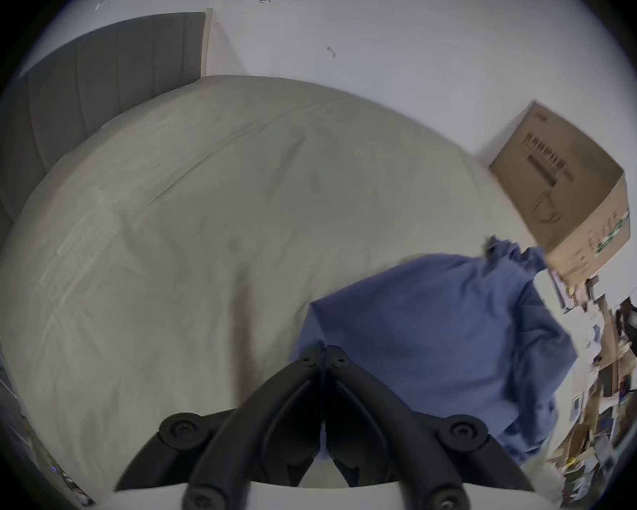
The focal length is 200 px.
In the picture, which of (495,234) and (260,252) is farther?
(495,234)

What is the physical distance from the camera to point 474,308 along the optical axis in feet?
0.587

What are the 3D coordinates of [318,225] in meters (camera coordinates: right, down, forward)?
(0.000, -0.029, 0.195)

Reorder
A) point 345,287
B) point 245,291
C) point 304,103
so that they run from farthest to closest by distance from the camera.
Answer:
1. point 304,103
2. point 345,287
3. point 245,291

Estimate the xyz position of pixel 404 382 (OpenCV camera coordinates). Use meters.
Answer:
(0.066, 0.098, 0.127)

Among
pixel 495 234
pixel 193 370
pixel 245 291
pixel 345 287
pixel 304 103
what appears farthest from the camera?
pixel 304 103

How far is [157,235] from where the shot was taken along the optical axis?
14.7cm

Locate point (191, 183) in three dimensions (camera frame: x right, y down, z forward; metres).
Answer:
(-0.141, -0.080, 0.190)

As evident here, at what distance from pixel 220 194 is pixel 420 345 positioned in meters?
0.238

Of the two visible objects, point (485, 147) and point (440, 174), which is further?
point (485, 147)

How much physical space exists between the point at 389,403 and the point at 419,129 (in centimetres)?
80.3

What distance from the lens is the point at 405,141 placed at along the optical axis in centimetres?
43.3

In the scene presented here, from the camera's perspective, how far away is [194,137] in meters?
0.247

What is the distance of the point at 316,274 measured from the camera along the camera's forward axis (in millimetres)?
165

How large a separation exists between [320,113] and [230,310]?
456 millimetres

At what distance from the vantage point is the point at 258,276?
0.152 m

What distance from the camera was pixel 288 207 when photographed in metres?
0.200

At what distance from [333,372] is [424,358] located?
112mm

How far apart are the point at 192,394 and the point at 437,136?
3.183ft

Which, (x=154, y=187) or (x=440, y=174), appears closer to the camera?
(x=154, y=187)

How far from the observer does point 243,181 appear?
20.7 centimetres

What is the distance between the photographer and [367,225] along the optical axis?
0.696 ft

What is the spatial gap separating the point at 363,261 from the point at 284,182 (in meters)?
0.125
